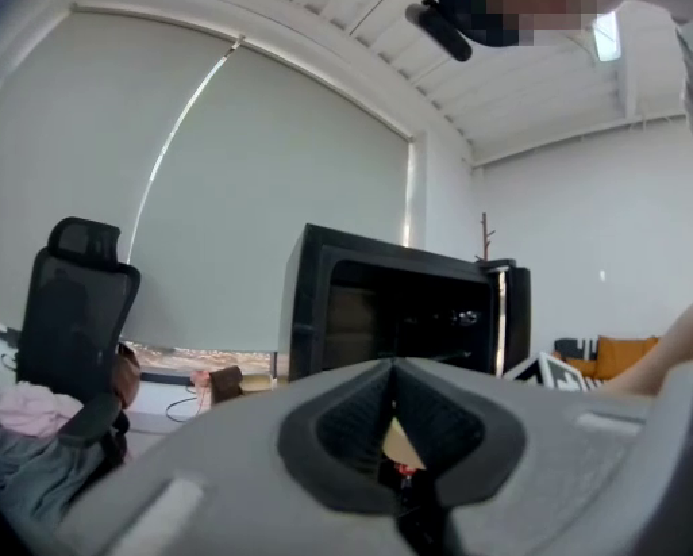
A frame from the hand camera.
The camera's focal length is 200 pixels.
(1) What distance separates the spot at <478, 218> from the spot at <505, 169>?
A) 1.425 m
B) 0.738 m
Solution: B
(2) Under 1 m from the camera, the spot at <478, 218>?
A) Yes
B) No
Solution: B
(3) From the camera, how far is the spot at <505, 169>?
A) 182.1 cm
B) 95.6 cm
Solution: A
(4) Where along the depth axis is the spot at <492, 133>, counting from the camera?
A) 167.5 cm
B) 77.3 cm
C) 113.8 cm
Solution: A
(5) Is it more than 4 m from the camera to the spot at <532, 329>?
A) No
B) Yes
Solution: A
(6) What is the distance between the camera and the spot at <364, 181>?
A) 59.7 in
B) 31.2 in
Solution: A
